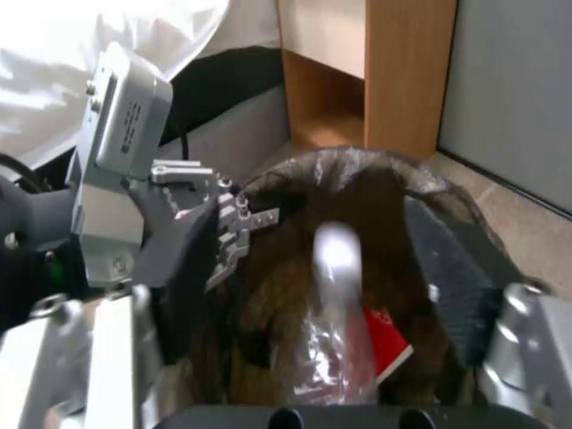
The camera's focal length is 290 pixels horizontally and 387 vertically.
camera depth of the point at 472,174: 0.87 meters.
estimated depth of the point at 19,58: 0.60 meters.
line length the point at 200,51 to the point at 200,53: 0.06 meters.
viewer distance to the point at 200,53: 0.79 meters.
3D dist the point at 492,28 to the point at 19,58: 1.08 meters.
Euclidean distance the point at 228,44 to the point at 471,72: 0.68 meters.
